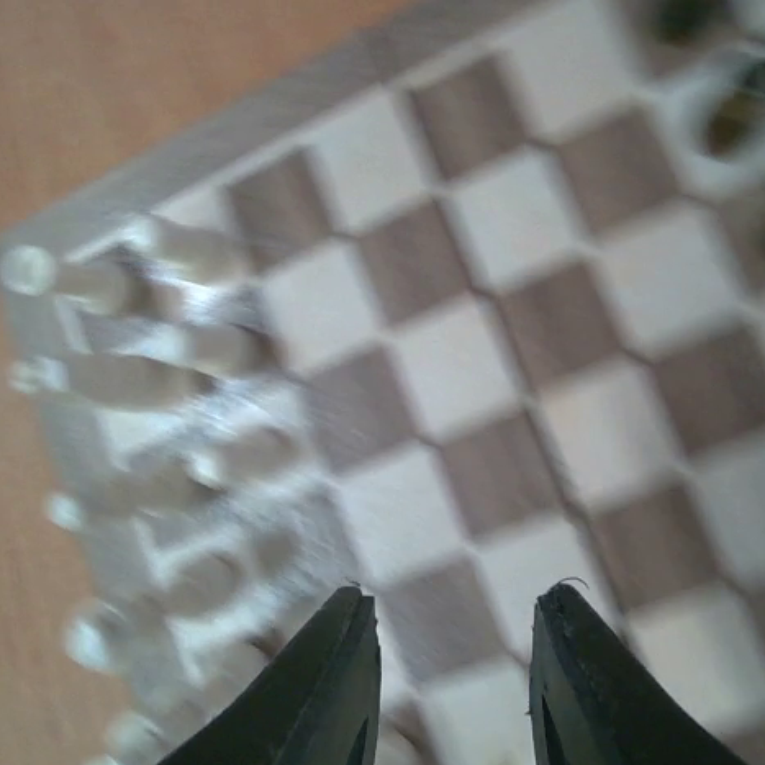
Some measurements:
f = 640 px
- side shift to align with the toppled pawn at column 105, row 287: Left: 10.1 cm.
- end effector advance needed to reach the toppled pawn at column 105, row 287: 10.5 cm.
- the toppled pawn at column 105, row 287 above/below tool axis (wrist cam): Up: 1.9 cm.
